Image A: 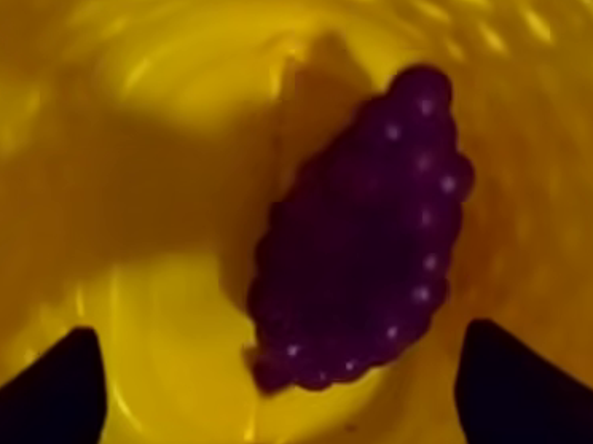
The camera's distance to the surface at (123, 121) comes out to 9 in.
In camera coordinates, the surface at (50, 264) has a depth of 8 in.
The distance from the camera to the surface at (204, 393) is 10 in.
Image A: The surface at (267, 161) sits 9 in from the camera.
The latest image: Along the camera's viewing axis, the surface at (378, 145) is 8 in out.
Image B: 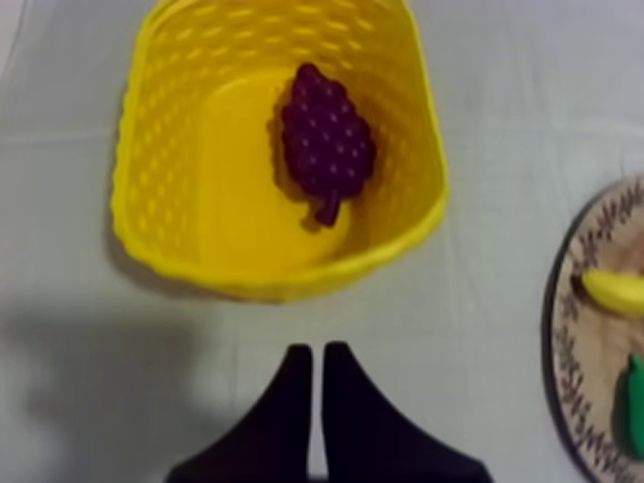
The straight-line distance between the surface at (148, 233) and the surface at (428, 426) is 9 in.
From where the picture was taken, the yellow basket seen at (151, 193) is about 12 in away.
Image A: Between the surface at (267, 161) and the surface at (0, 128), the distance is 4 in.
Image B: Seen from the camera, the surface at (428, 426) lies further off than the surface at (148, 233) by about 2 in.
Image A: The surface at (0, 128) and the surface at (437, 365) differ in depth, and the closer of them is the surface at (0, 128).
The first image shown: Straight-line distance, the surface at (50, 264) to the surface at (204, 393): 4 in.
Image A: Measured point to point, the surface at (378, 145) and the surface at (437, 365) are 4 in apart.
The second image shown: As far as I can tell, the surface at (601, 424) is 13 in from the camera.
